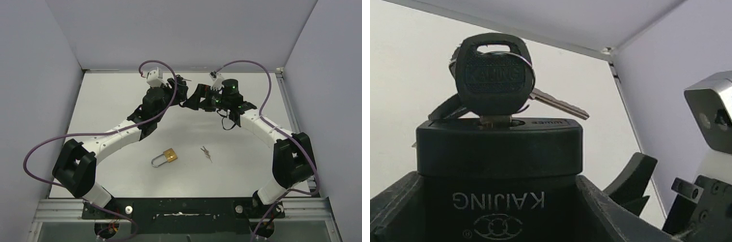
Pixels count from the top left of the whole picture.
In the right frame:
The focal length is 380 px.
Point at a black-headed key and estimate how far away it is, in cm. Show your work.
Location: (492, 76)
Edge pixels: (482, 34), (503, 117)
Span in the image = √((503 - 482)² + (117 - 34)²) = 86 px
Actual span ≈ 2.9 cm
Depth = focal length × actual span / span in the image = 380 × 2.9 / 86 = 12.8 cm
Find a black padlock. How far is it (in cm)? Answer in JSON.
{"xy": [500, 182], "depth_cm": 12.3}
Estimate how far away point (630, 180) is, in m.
0.248
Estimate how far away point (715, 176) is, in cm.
21.4
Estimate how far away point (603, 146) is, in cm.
63.9
